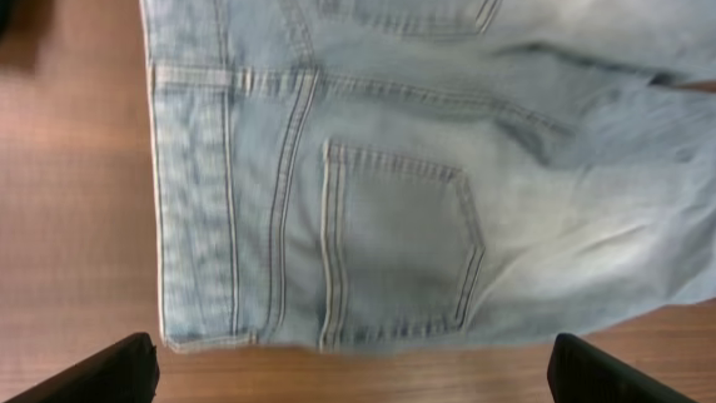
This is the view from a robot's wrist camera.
- For this image, determine the depth of the back pocket at (x=401, y=239). [inches] Answer in a sentence.
- Looking through the camera, the back pocket at (x=401, y=239) is about 11.4 inches away.
- From this vantage point, how far off is the waistband at (x=193, y=209) (inches)? Answer in a sentence.
- Measured from the camera, the waistband at (x=193, y=209) is 9.5 inches away.
- What's the spatial distance between the waistband at (x=193, y=209) and the back pocket at (x=401, y=239) (inches)? Answer in a sentence.
- The distance from the waistband at (x=193, y=209) to the back pocket at (x=401, y=239) is 5.5 inches.
- Do you think the surface at (x=432, y=233) or the surface at (x=195, y=240) is closer to the camera? Answer in a sentence.
- Looking at the surface at (x=432, y=233) and the surface at (x=195, y=240), what sits nearer the lens is the surface at (x=195, y=240).
